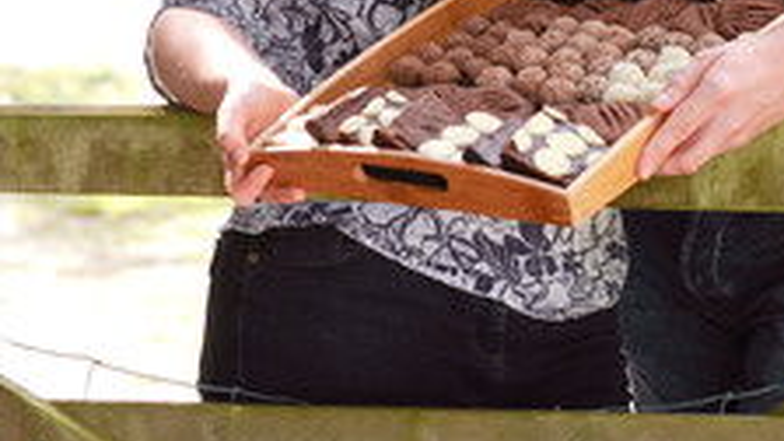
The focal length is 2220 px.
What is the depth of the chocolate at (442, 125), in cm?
226.6
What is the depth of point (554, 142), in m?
2.19
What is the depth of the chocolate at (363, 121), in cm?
228.1
